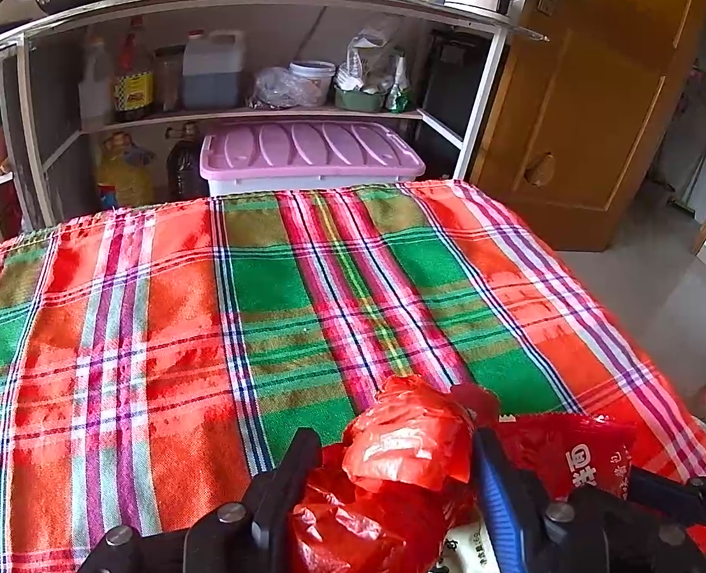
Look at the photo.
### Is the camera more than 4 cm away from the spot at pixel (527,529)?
yes

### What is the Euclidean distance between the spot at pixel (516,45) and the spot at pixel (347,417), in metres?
Estimated: 1.038 m.

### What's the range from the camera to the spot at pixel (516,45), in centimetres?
About 81.9 cm.

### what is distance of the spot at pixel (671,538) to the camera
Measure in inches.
1.9 in from the camera.

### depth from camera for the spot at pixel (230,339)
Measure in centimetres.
19.3 cm from the camera.

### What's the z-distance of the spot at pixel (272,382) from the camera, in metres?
I'd estimate 0.177 m.

